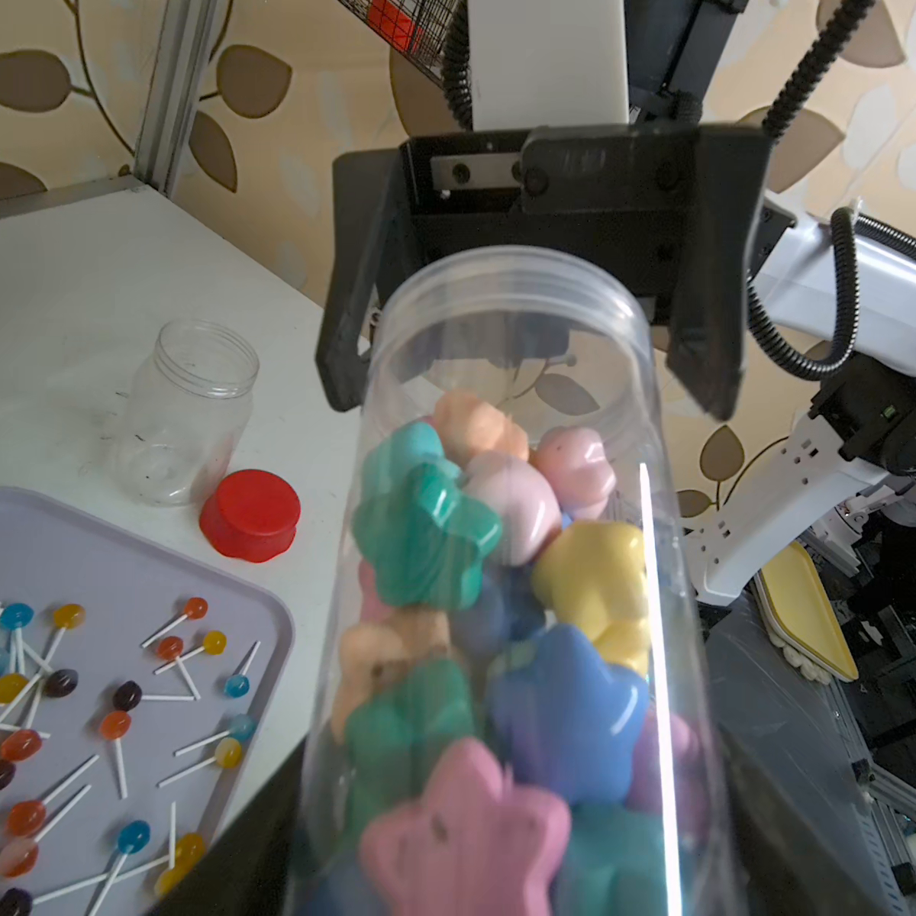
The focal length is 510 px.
Question: hmm, the jar @ (187, 411)... left of my hand or right?
1. right 2. left
Answer: 2. left

Question: hmm, the red lid @ (253, 507)... left of my hand or right?
1. right 2. left
Answer: 2. left

Question: Tell me how much farther the gripper must advance to line up with the red lid @ (253, 507).
1. 585 millimetres 2. 290 millimetres 3. 1179 millimetres 4. 2376 millimetres
Answer: 2. 290 millimetres

